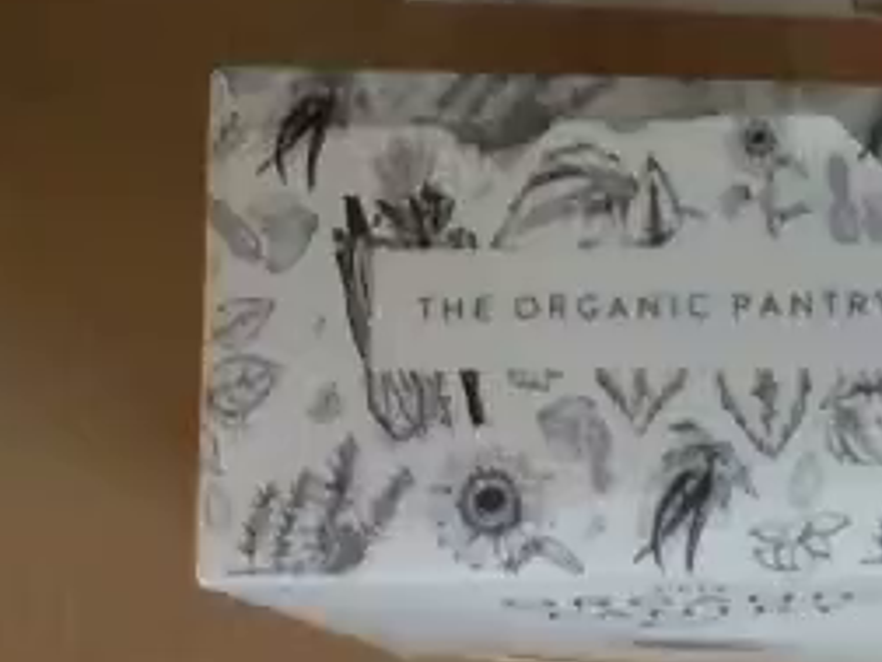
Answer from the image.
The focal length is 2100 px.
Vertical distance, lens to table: 0.430 metres
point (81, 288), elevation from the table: 0.000 metres
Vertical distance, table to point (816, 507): 0.185 metres
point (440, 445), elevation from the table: 0.185 metres
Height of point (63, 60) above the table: 0.000 metres
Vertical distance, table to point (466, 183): 0.188 metres
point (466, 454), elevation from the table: 0.185 metres
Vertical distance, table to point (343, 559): 0.183 metres
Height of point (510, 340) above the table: 0.187 metres
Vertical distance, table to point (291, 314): 0.185 metres
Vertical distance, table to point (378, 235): 0.186 metres
